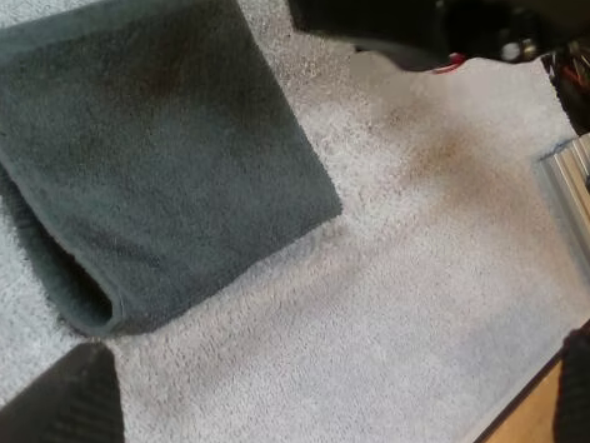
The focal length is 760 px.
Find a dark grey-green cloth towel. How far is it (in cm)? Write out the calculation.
Pixel: (130, 124)
Edges: (68, 13), (214, 292)
Size in the image = √((214 − 68)² + (292 − 13)²) = 315 px
Real size ≈ 14.3 cm
Distance from the camera = focal length × real size / size in the image = 760 × 14.3 / 315 = 34.5 cm
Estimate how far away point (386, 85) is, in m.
0.49
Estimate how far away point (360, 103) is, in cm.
46.6
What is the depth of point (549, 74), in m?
0.64
